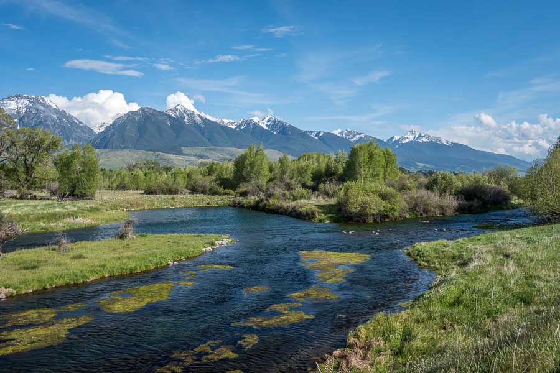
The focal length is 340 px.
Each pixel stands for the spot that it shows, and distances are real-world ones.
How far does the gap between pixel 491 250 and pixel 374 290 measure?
1342cm

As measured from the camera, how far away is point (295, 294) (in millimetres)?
25109

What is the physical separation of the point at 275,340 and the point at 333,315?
4863 millimetres

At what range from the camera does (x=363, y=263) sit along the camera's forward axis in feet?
114

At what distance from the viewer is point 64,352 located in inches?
648

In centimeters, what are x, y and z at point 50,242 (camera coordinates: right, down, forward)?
(-2755, 675, 4069)

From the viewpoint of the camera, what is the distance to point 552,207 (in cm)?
5078

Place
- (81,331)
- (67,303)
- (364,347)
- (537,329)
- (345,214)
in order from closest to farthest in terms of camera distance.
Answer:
(537,329)
(364,347)
(81,331)
(67,303)
(345,214)

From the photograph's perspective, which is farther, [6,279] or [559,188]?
[559,188]

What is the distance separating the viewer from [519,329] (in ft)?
38.0

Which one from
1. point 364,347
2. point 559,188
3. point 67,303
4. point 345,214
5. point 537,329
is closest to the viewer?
point 537,329

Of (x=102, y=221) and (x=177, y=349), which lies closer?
(x=177, y=349)

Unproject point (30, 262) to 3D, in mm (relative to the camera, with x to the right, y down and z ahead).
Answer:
(-22461, 6797, 30531)

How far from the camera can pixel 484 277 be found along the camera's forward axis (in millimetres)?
22547

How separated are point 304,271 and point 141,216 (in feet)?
191

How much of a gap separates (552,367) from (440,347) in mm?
6011

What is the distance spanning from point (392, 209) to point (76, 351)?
65.5m

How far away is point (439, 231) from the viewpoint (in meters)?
54.8

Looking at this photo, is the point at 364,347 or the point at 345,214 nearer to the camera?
the point at 364,347

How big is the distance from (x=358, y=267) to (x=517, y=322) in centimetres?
1969

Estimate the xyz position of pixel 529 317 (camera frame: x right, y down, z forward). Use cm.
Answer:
(1008, 533, 1374)

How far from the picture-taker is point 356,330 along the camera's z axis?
17.8 m

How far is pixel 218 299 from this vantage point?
79.0 feet
